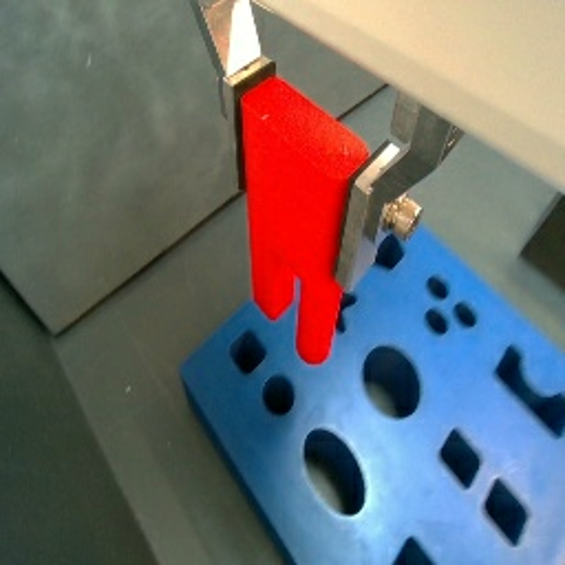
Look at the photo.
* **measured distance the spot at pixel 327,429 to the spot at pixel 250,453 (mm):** 53
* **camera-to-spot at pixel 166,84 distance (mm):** 337
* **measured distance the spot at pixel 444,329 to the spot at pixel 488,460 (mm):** 79
